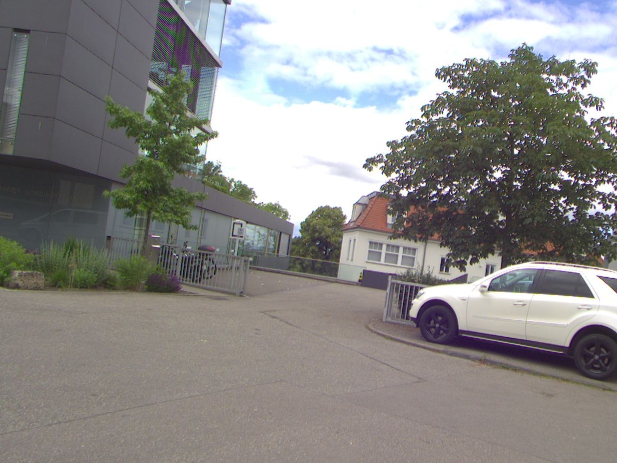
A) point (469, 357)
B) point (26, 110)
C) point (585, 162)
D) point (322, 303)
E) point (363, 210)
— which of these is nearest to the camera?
point (469, 357)

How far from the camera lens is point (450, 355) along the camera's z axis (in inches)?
339

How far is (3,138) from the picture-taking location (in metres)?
14.9

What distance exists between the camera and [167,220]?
13085 mm

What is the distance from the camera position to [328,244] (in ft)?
235

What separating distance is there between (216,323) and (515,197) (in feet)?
26.2

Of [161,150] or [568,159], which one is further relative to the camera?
[161,150]

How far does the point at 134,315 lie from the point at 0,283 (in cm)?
338

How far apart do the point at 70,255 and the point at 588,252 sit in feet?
40.3

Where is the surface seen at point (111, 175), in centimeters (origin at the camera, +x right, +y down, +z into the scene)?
(-615, -169, 1749)

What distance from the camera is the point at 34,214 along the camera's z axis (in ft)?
59.7

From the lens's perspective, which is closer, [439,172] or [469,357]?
[469,357]

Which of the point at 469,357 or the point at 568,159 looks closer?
the point at 469,357

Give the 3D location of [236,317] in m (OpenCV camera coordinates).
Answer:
(-1.41, 1.68, 10.53)

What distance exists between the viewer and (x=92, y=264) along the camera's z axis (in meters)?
12.7

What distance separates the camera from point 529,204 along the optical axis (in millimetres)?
13273

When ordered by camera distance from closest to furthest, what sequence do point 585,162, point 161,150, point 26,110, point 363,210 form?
point 585,162
point 161,150
point 26,110
point 363,210

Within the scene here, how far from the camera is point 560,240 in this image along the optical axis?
42.5 feet

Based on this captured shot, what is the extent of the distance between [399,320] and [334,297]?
6.95 metres

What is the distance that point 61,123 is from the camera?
48.5 feet

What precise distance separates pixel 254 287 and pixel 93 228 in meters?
5.55

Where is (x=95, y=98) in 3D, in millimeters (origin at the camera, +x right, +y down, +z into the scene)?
(-6064, -3674, 16097)

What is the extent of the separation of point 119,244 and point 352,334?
10.2 meters
